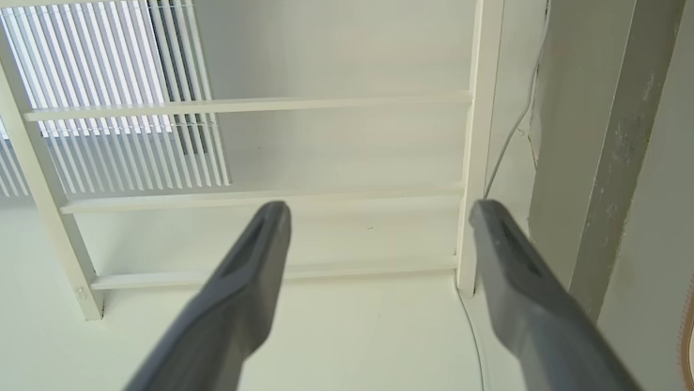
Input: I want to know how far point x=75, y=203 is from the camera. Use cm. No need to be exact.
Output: Close to 100 cm.
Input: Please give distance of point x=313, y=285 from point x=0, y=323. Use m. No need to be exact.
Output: Roughly 0.75 m.
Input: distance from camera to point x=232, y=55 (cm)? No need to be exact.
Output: Close to 103 cm.
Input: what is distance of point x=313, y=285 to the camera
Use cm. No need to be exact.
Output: 107 cm from the camera.
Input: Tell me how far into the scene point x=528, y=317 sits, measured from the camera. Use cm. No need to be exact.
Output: Around 8 cm.
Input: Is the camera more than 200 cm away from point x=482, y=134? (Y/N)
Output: N
